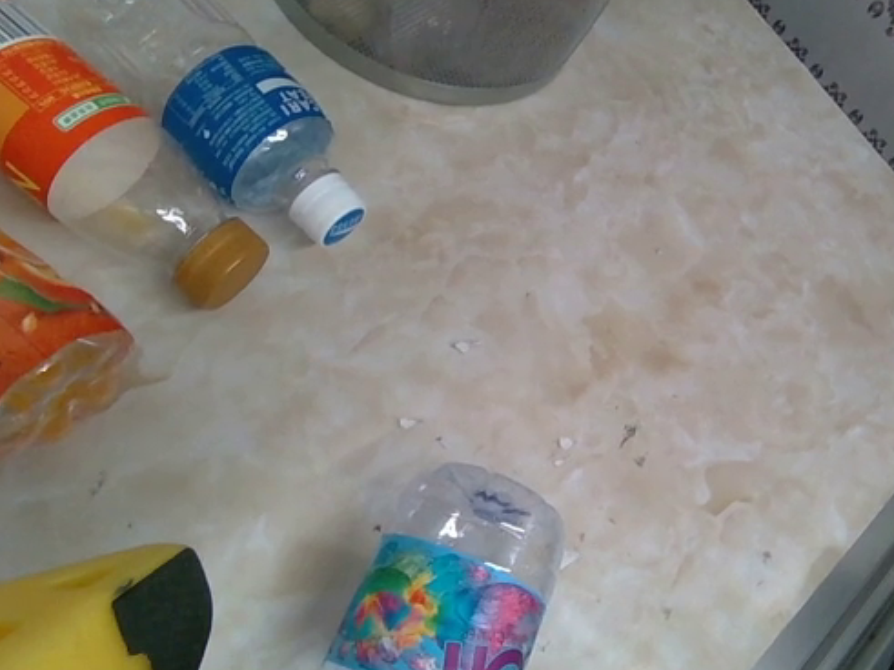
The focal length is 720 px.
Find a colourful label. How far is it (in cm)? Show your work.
Location: (441, 623)
Edge pixels: (360, 589), (523, 665)
Size in pixels = sqrt((523 - 360)^2 + (665 - 589)^2) = 180 px
Real size ≈ 6.4 cm
Depth = focal length * real size / size in pixels = 720 * 6.4 / 180 = 25.6 cm
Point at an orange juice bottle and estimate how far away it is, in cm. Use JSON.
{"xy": [60, 354], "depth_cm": 24.1}
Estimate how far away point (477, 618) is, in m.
0.243
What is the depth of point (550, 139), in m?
0.464
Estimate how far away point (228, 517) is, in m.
0.291
